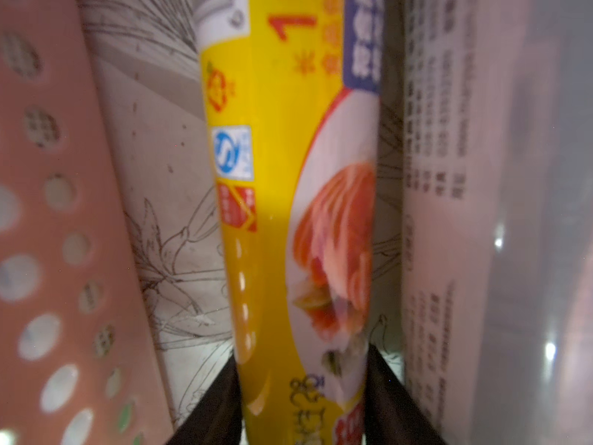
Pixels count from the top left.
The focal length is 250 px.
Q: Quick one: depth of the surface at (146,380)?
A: around 9.9 centimeters
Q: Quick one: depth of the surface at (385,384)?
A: around 7.3 centimeters
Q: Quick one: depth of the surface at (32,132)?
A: around 5.9 centimeters
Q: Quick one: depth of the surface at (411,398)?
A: around 6.9 centimeters
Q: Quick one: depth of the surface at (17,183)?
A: around 5.6 centimeters
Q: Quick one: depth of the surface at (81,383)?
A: around 7.1 centimeters
